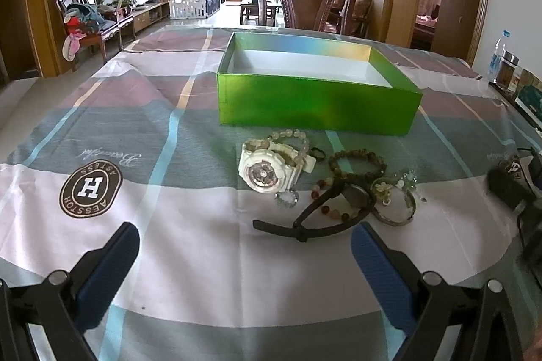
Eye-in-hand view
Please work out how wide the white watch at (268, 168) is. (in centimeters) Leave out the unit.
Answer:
5.9
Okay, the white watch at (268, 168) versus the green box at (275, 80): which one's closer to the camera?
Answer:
white watch
